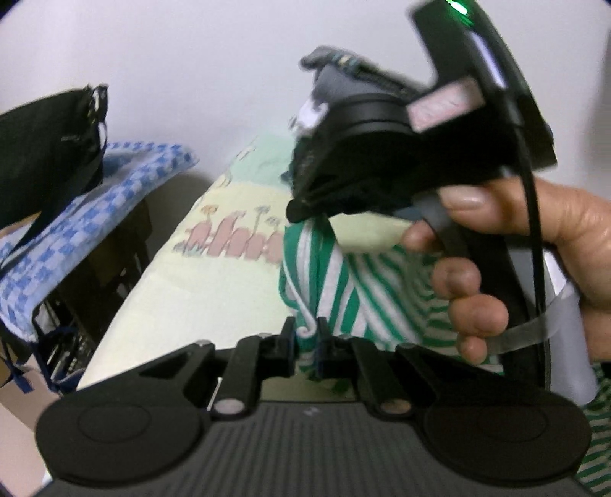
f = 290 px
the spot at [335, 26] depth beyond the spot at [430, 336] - 188 mm
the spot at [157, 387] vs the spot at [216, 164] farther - the spot at [216, 164]
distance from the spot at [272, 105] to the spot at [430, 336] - 504 mm
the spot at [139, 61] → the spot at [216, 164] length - 317 mm
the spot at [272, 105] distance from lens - 508 mm
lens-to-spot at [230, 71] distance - 458 mm
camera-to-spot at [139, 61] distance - 419 mm
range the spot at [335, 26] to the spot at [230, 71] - 221 mm
